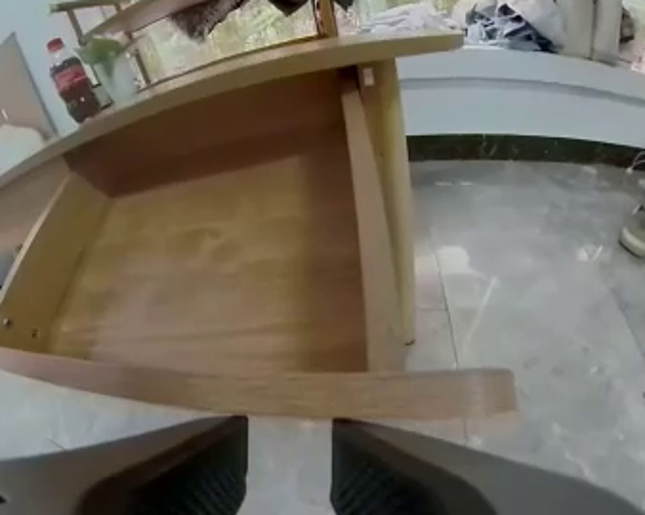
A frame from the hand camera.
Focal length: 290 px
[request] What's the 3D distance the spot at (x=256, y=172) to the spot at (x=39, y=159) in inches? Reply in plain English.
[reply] The spot at (x=39, y=159) lies at a distance from the spot at (x=256, y=172) of about 10.8 inches.
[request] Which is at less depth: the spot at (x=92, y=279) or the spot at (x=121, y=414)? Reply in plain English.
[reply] Of the spot at (x=92, y=279) and the spot at (x=121, y=414), nearest the camera position is the spot at (x=92, y=279).
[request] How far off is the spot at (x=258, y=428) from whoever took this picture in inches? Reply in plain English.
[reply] From the lens, the spot at (x=258, y=428) is about 16.3 inches away.
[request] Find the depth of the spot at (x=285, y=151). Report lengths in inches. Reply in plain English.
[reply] Judging by eye, the spot at (x=285, y=151) is 12.2 inches from the camera.
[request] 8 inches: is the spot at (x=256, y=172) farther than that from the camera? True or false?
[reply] true
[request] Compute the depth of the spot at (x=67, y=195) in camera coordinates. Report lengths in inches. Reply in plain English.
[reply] The depth of the spot at (x=67, y=195) is 10.3 inches.
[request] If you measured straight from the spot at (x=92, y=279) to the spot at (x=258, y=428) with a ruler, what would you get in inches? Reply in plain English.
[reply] A string stretched from the spot at (x=92, y=279) to the spot at (x=258, y=428) would measure 13.3 inches.
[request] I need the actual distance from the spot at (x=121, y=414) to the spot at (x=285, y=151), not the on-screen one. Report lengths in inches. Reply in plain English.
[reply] The segment joining the spot at (x=121, y=414) and the spot at (x=285, y=151) has a length of 22.5 inches.
